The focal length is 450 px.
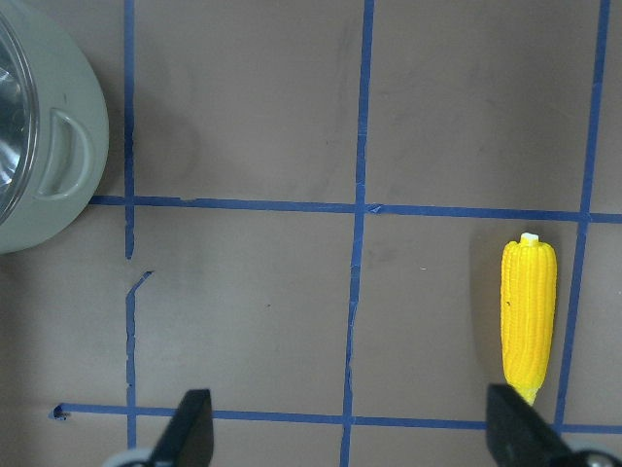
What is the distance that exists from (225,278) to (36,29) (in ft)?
0.911

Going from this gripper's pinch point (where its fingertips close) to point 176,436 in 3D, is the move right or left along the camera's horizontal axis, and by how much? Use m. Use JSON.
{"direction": "left", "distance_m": 0.047}

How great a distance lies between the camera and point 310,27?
0.450 m

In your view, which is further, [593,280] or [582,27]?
[593,280]

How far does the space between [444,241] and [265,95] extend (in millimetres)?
240

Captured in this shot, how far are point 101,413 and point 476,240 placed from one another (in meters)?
0.458

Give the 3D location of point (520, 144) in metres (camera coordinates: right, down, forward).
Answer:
(0.214, -0.093, 0.463)

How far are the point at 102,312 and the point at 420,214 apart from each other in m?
0.360

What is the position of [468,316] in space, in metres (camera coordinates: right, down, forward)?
(0.170, 0.088, 0.489)

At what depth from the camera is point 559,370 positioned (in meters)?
0.496

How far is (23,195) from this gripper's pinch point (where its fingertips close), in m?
0.307

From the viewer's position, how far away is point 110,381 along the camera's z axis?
1.655 feet

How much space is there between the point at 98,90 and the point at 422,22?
0.318 meters

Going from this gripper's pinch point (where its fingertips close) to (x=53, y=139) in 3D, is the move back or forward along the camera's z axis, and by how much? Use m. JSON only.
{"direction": "forward", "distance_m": 0.183}

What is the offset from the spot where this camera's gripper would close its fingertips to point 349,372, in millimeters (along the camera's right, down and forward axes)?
(29, 94, 339)

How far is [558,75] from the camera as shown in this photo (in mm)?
453

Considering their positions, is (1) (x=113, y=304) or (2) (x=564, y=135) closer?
(2) (x=564, y=135)

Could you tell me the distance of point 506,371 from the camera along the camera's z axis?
0.468m

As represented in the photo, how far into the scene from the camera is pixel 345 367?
1.636 ft

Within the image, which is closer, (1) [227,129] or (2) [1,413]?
(1) [227,129]

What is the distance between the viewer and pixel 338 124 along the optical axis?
46.3 cm

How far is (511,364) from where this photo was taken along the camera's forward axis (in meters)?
0.460

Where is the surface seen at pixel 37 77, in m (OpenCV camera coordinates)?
(-0.203, -0.117, 0.332)

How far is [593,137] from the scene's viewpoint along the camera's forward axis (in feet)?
1.511
